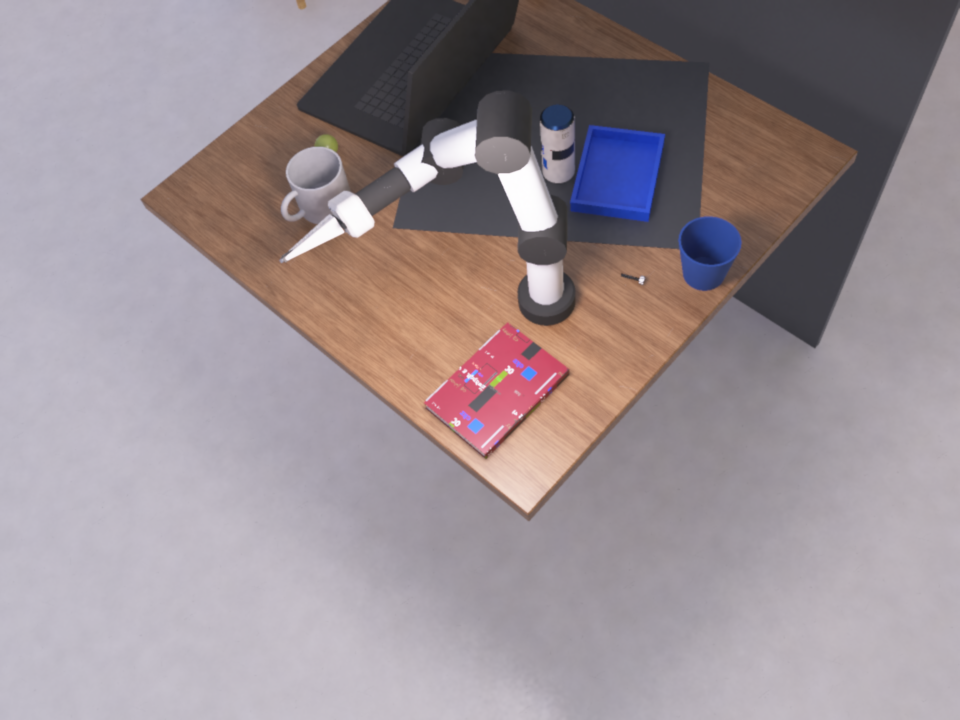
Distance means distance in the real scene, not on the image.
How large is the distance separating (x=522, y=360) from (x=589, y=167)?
387 mm

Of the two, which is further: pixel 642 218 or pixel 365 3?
pixel 365 3

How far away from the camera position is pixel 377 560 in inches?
88.60

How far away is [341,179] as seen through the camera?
157.2cm

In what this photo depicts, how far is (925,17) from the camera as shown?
155.3 cm

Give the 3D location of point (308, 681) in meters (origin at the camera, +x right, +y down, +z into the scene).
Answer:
(-0.372, 0.697, 2.131)

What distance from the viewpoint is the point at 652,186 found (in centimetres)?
157.1

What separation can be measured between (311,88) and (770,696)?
59.50 inches

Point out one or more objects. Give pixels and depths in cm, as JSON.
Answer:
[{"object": "mug", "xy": [314, 175], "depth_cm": 164.3}, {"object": "cup", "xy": [709, 250], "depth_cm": 150.7}]

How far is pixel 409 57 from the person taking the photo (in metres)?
1.777

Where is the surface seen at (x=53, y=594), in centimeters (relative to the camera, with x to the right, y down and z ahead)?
(-99.0, 54.4, 228.1)

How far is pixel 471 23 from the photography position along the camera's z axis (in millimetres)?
1581

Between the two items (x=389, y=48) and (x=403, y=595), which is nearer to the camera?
(x=389, y=48)

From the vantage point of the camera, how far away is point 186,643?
7.204ft

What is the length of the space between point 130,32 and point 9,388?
4.291ft

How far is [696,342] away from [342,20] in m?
1.585

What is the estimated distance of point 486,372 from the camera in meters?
1.439

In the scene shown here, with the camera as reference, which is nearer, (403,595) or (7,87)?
(403,595)
